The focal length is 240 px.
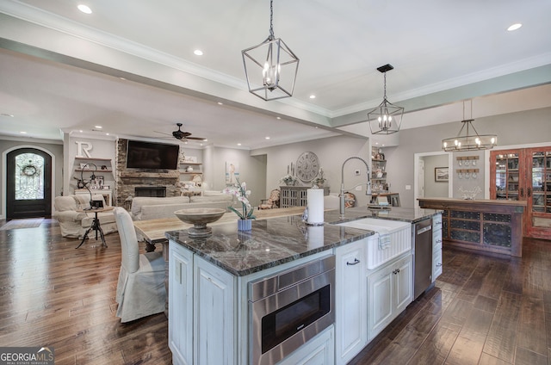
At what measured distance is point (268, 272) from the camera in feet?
3.90

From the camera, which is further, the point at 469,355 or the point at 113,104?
the point at 113,104

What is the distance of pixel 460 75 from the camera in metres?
3.37

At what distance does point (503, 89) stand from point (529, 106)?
3.59 metres

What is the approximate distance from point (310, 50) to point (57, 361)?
11.6ft

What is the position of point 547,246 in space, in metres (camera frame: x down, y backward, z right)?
(1.30, -4.90, 5.50)

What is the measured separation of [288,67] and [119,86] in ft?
8.34

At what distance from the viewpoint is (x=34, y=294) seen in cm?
271

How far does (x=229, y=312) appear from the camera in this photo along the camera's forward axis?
44.5 inches

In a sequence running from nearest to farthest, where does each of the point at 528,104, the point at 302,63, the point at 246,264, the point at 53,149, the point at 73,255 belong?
the point at 246,264 → the point at 302,63 → the point at 73,255 → the point at 528,104 → the point at 53,149

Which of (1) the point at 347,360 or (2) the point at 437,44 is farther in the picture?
(2) the point at 437,44

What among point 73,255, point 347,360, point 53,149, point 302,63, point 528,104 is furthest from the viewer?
point 53,149

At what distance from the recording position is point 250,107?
3760 millimetres

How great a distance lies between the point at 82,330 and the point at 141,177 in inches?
257

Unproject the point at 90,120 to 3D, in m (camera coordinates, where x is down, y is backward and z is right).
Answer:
(-1.45, -5.62, -4.28)

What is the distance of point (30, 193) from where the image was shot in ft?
26.7

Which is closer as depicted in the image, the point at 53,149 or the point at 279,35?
the point at 279,35

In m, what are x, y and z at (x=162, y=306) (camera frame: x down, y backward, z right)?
(1.24, -2.41, -1.13)

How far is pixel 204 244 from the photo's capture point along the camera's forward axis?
150 centimetres

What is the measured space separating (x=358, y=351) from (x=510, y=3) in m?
3.09

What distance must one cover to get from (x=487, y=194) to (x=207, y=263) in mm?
7558

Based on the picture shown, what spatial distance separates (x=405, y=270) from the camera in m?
2.34

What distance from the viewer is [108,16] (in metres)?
2.16
